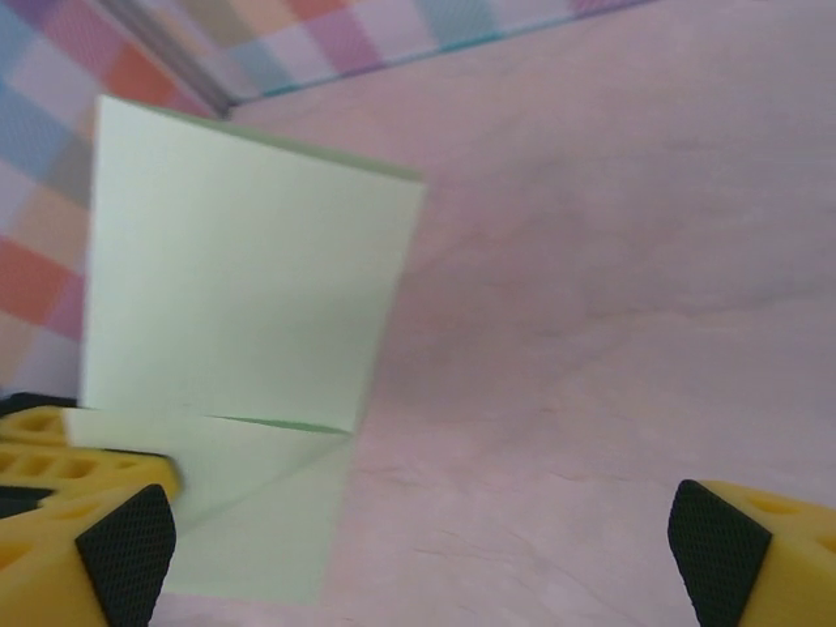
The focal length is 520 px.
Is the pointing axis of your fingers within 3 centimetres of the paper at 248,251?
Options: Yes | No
No
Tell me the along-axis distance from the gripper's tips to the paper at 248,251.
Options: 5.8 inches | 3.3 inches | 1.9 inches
3.3 inches
